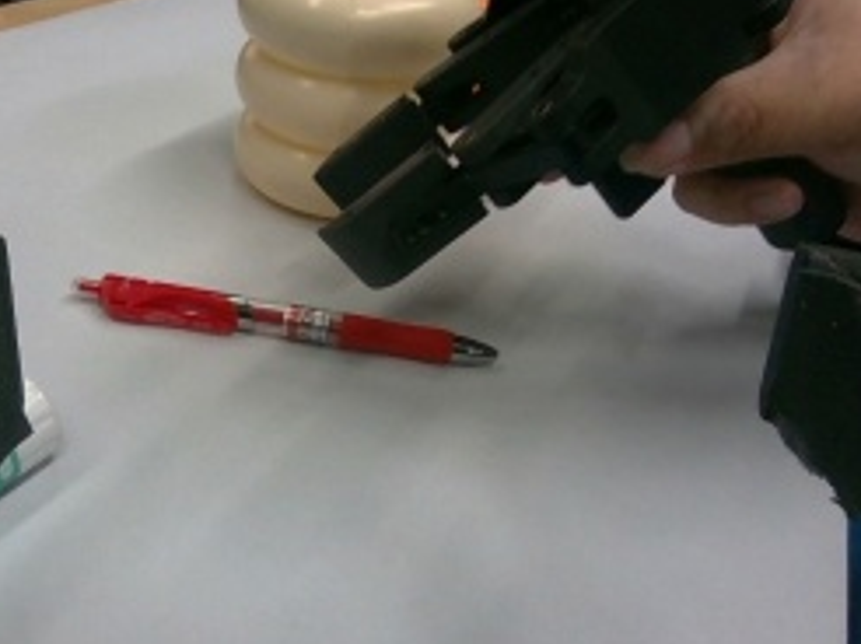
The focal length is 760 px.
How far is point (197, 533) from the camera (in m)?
0.197
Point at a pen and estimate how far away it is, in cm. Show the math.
Pixel: (141, 299)
Edge pixels: (80, 291), (496, 354)
Apparent size = sqrt((496 - 80)^2 + (354 - 291)^2) = 421 px
Real size ≈ 14.8 cm
Distance = focal length * real size / apparent size = 760 * 14.8 / 421 = 26.7 cm
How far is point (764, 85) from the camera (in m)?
0.197
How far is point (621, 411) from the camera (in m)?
0.251
